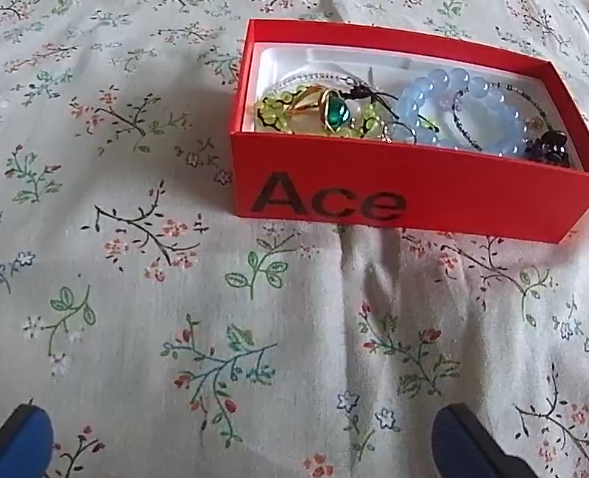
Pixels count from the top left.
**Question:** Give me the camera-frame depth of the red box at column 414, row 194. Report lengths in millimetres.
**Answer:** 198

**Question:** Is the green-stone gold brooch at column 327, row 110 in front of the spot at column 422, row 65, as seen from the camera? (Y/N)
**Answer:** Y.

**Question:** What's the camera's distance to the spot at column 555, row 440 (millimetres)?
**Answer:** 159

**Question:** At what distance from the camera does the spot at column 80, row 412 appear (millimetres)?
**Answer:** 155

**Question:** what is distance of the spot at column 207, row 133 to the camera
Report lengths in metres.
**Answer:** 0.24

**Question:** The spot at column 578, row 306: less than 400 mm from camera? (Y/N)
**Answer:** Y.

